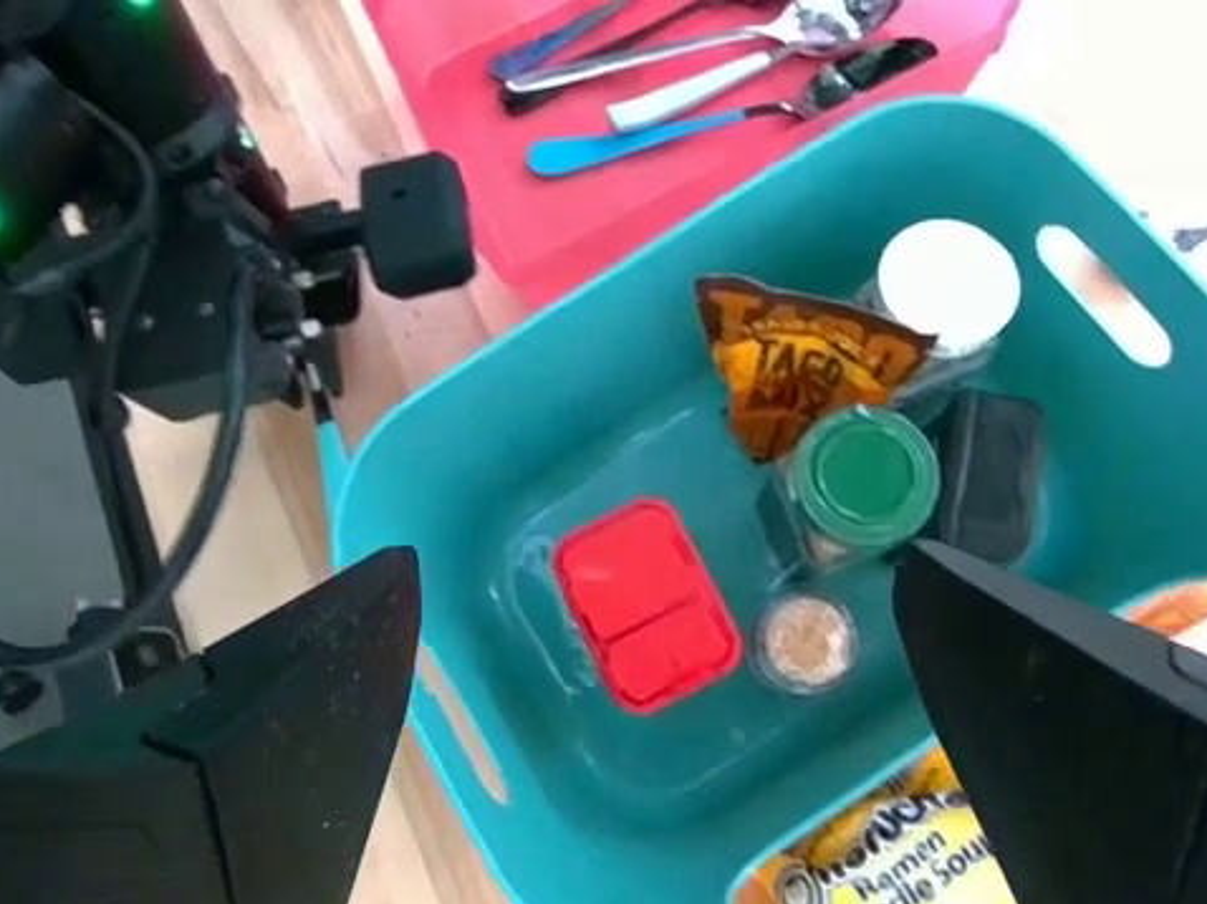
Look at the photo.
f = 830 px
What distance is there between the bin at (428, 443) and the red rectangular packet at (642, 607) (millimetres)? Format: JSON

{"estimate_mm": 94}

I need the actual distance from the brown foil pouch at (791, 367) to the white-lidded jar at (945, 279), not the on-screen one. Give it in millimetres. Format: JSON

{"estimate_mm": 60}

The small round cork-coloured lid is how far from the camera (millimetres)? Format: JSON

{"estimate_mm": 293}

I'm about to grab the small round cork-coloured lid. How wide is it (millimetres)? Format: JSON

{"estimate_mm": 36}

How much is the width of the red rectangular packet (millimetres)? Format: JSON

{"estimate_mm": 47}

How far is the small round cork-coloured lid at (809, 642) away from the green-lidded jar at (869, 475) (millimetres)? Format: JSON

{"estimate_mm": 71}

